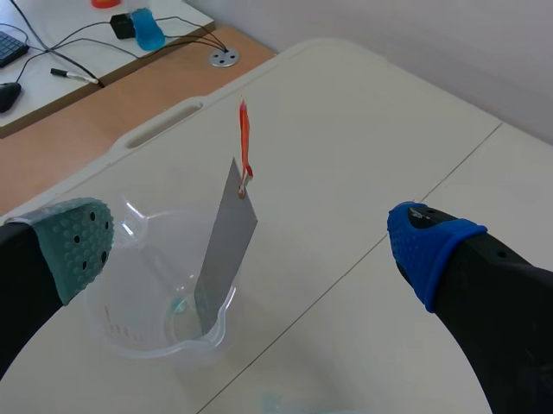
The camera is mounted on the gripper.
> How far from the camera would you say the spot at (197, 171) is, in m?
0.359 m
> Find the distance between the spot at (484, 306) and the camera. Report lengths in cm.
7.5 cm
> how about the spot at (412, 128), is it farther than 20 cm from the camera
Yes
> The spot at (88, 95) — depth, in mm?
768 mm
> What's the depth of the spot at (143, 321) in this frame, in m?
0.274 m
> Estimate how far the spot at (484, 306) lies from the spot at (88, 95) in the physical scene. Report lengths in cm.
89.1 cm
